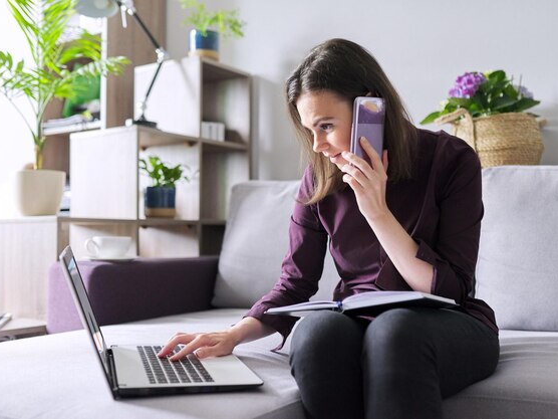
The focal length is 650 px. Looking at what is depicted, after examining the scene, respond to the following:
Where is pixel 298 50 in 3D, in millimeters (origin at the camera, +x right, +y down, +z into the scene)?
(80, -648, 2651)

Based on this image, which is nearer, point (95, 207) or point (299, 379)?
point (299, 379)

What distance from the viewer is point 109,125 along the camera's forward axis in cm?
275

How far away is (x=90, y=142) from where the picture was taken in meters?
2.45

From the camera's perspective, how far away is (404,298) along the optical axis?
0.97 m

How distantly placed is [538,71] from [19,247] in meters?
1.77

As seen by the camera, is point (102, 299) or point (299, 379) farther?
point (102, 299)

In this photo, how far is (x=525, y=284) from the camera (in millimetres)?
1614

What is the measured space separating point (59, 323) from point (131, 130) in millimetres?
773

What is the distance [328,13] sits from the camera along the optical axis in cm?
256

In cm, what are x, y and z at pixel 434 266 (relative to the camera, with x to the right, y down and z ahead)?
(27, 10, 114)

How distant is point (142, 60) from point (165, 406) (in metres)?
2.28

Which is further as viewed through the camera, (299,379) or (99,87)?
(99,87)

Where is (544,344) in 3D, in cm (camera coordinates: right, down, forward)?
(56, 28, 137)

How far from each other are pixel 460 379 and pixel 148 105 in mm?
2031

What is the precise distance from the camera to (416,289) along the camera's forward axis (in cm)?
117

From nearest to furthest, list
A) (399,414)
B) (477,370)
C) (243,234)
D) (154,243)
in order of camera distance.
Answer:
(399,414) < (477,370) < (243,234) < (154,243)

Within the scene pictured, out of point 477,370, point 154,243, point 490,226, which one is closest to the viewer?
point 477,370

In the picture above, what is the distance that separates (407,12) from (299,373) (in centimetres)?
175

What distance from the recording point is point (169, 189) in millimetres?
2405

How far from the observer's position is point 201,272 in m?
2.10

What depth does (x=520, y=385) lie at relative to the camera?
1.07m

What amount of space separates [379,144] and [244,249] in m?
0.95
